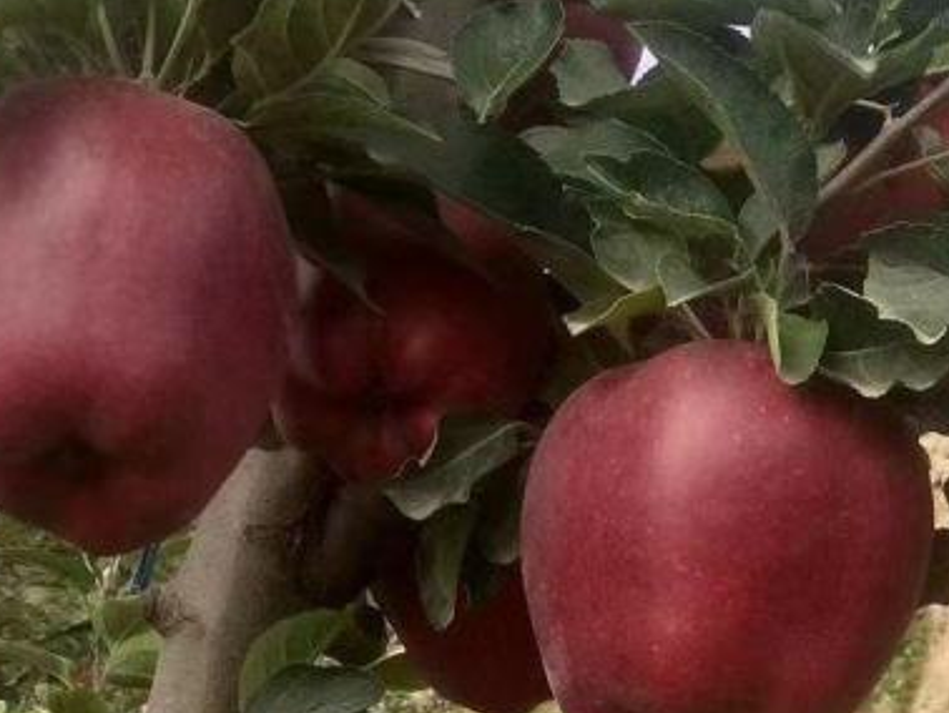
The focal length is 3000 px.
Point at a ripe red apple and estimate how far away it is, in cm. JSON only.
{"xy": [94, 310], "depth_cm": 56.6}
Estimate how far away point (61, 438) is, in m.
0.579
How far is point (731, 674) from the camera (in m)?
0.594
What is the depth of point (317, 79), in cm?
59.1
